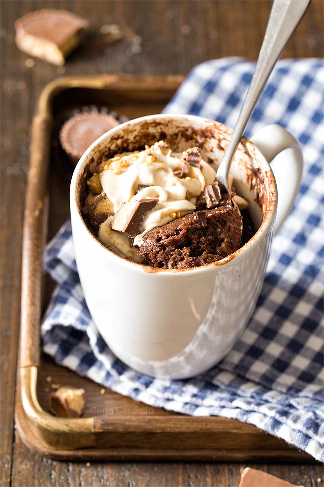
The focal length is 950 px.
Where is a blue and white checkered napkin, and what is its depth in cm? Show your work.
Location: (284, 300)
Opposite edges: (203, 414), (284, 61)
Span in the image = √((284 - 203)² + (414 - 61)²) = 362 px
True span ≈ 17.3 cm
Depth = focal length · true span / span in the image = 950 · 17.3 / 362 = 45.4 cm
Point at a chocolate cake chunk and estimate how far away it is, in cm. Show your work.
Location: (194, 239)
Opposite edges: (139, 256), (241, 224)
Span in the image = √((241 - 139)² + (256 - 224)²) = 107 px
True span ≈ 4.3 cm
Depth = focal length · true span / span in the image = 950 · 4.3 / 107 = 38.2 cm
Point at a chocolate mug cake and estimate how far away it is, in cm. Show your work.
Location: (164, 208)
Opposite edges: (85, 187), (252, 233)
Span in the image = √((252 - 85)² + (233 - 187)²) = 173 px
True span ≈ 7.1 cm
Depth = focal length · true span / span in the image = 950 · 7.1 / 173 = 39.0 cm
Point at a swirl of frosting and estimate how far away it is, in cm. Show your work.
Location: (155, 183)
Opposite edges: (100, 180), (210, 184)
Span in the image = √((210 - 100)² + (184 - 180)²) = 110 px
True span ≈ 4.6 cm
Depth = focal length · true span / span in the image = 950 · 4.6 / 110 = 39.7 cm
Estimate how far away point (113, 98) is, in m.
0.55
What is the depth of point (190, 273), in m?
0.37
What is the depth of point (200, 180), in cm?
39.7
